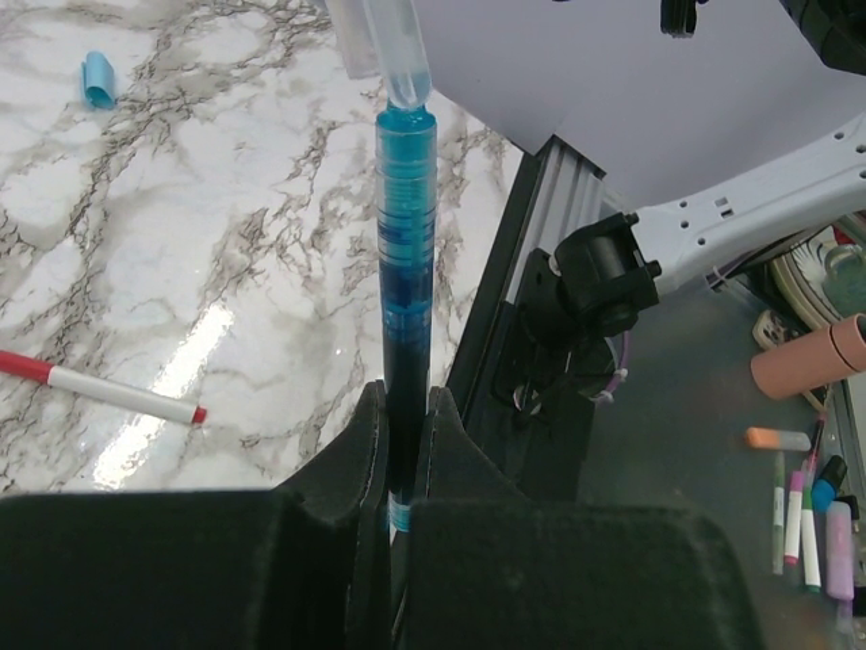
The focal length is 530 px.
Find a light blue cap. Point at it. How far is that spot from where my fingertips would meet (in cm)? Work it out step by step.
Where the fingertips would meet: at (413, 398), depth: about 14.9 cm
Light blue cap: at (98, 73), depth: about 41.1 cm
Forward = object depth - fingertip depth = 41.1 - 14.9 = 26.2 cm
Right of the fingertips: about -25.9 cm
Down from the fingertips: about -22.1 cm
Distance = sqrt(forward^2 + right^2 + down^2) = sqrt(26.2^2 + (-25.9)^2 + (-22.1)^2) = 43.0 cm
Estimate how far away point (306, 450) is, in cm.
38.3
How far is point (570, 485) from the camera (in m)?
0.479
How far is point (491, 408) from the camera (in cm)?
47.5
